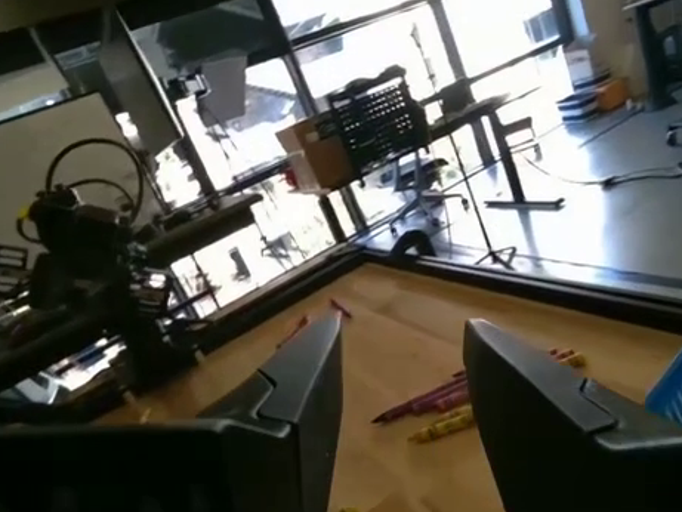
Who's closer to the camera, the spot at (287, 111) or the spot at (546, 159)?

The spot at (287, 111)

Let me know the depth of the spot at (440, 286).

0.62m

In terms of depth, which comes first from the camera: the spot at (432, 409) or the spot at (329, 209)?

The spot at (432, 409)

Measure how far the spot at (546, 159) and the spot at (287, 111) are from each other.

2.18m

Guess how far the spot at (231, 170) is from the lens.

3.22m

Is the spot at (656, 280) less than 1.1m from the camera?

Nope

